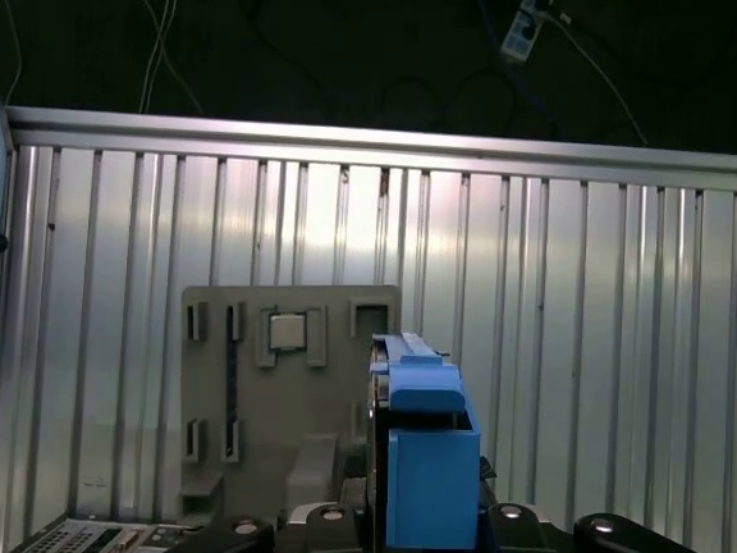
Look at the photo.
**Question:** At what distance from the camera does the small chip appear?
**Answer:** 474 millimetres from the camera.

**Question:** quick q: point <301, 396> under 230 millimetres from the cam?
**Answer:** no

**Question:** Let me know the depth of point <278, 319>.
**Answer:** Somewhere near 473 millimetres.

